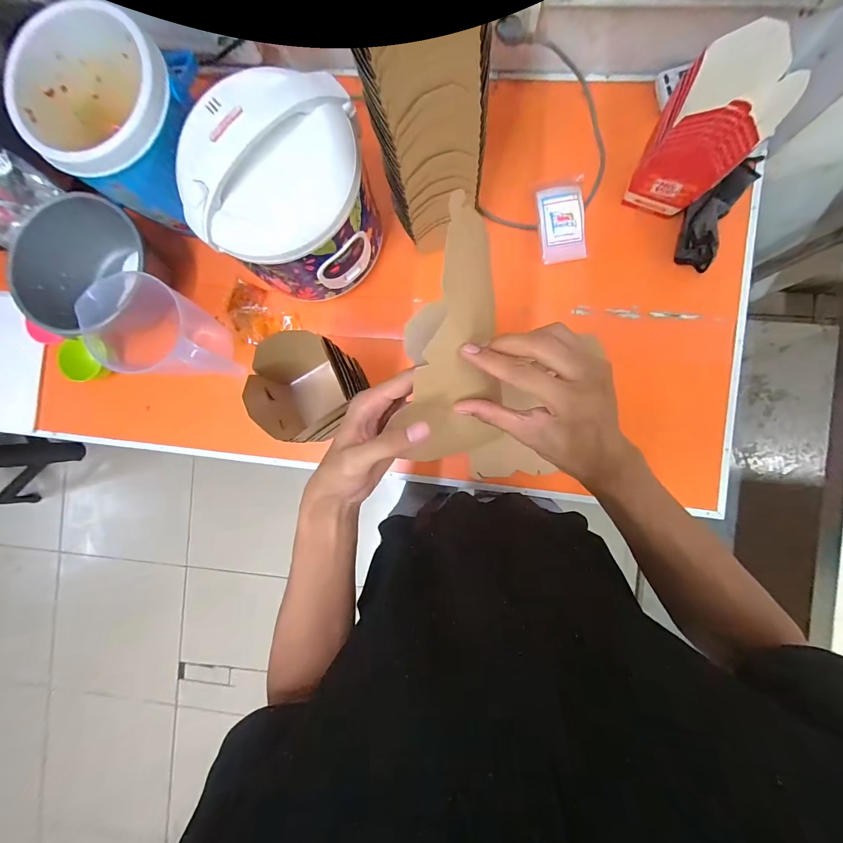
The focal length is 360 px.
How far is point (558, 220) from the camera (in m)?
0.628
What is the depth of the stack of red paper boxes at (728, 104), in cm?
51.6
